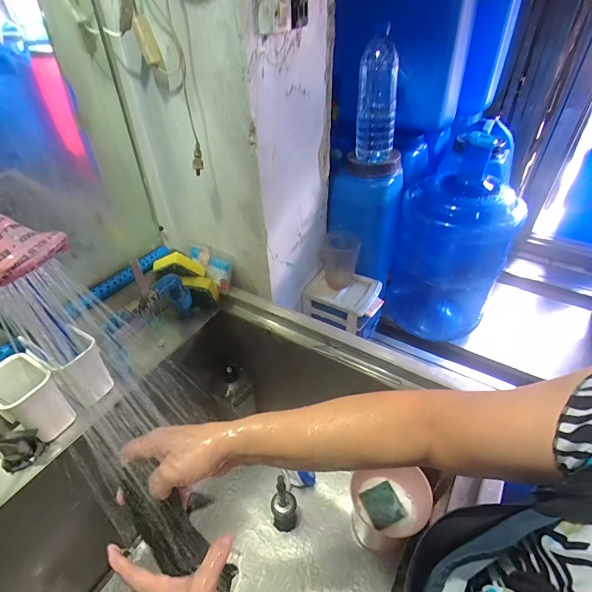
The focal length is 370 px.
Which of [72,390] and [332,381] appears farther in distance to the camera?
[332,381]

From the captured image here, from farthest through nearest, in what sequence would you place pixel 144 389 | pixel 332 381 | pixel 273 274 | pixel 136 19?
1. pixel 332 381
2. pixel 273 274
3. pixel 144 389
4. pixel 136 19

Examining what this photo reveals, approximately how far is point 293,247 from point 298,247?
2.3 cm

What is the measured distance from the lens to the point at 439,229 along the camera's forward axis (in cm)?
80.1

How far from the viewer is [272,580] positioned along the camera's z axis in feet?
2.456

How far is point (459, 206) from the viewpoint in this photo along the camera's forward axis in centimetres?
77.9

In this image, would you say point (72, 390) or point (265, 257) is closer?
point (72, 390)

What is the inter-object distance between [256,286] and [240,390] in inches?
10.59

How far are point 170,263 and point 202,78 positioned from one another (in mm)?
335

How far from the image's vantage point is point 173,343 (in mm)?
741

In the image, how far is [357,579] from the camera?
75.2 cm

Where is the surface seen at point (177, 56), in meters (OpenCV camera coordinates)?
(-0.179, -0.360, 0.550)

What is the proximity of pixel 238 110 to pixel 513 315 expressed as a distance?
3.846 feet

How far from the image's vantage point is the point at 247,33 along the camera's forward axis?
475 mm

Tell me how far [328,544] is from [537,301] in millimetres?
971

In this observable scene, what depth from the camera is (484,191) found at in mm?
809

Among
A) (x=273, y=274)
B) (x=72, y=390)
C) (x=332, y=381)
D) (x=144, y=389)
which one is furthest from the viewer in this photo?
(x=332, y=381)

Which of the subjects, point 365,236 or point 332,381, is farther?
point 332,381

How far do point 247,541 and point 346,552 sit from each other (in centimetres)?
21.6

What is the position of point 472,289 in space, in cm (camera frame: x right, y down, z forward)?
(44.2, -1.7, 91.9)

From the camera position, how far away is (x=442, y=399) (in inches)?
14.01

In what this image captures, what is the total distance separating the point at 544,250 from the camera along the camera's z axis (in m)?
1.362

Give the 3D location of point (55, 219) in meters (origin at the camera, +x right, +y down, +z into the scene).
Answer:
(-0.390, -0.124, 0.592)
